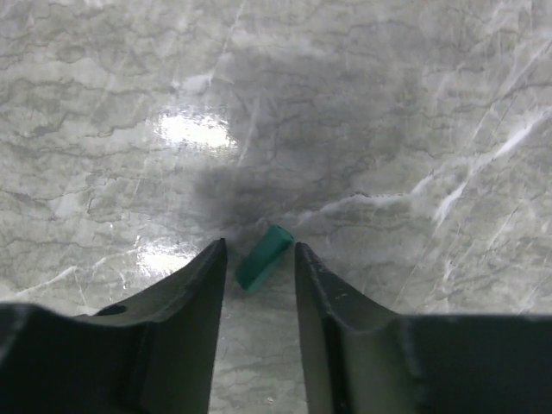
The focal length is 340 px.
Can you estimate how long the dark green pen cap seen at 263,257 is?
1.3 inches.
Looking at the dark green pen cap seen at 263,257, how wide is it?
0.5 inches.
